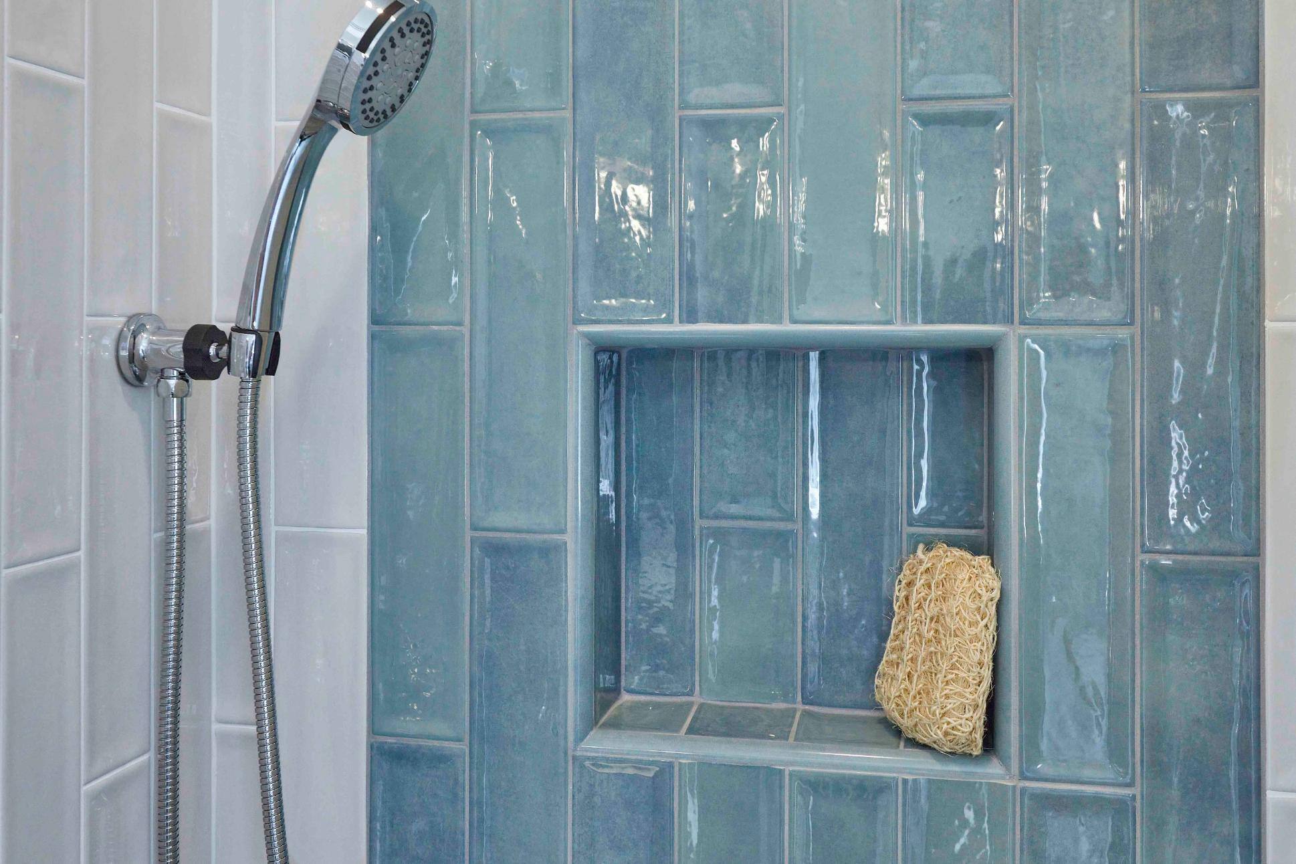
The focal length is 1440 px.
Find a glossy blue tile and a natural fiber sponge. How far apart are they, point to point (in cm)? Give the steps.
Glossy blue tile: pixel (1200, 326), depth ~ 94.2 cm
Natural fiber sponge: pixel (941, 649), depth ~ 98.9 cm
Difference in the image plane ~ 27.1 cm
Depth difference = 98.9 - 94.2 = 4.7 cm
Total distance = sqrt(difference in the image plane**2 + depth difference**2) = sqrt(27.1**2 + 4.7**2) = 27.5 cm
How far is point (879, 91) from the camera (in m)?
0.974
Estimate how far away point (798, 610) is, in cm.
108.7
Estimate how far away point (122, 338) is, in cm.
93.1
